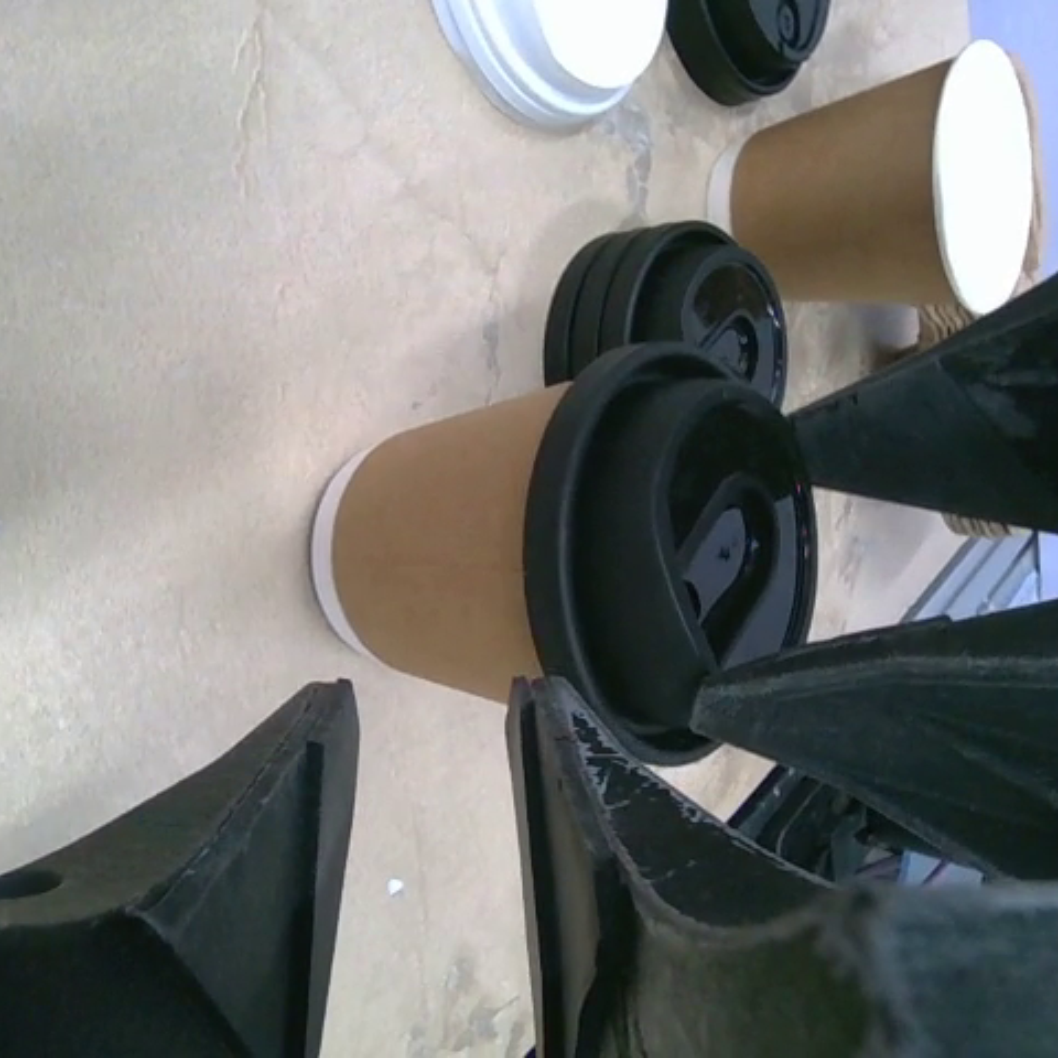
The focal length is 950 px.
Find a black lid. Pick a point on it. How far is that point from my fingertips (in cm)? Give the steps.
Where the fingertips would meet: at (438, 698), depth ≈ 14.8 cm
Black lid: at (671, 549), depth ≈ 16.9 cm
Ahead = object depth − fingertip depth = 16.9 − 14.8 = 2.1 cm
Right of the fingertips ≈ 4.0 cm
Down from the fingertips ≈ -2.3 cm
Distance = √(ahead² + right² + down²) = √(2.1² + 4.0² + (-2.3)²) = 5.1 cm
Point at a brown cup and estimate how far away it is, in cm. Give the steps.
Location: (873, 192)
Edges: (845, 100), (927, 302)
Span in the image = √((927 − 845)² + (302 − 100)²) = 218 px
True span ≈ 7.6 cm
Depth = focal length × true span ÷ span in the image = 950 × 7.6 ÷ 218 = 33.1 cm
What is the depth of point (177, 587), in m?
0.221
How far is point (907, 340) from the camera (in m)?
0.503
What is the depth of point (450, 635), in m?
0.201
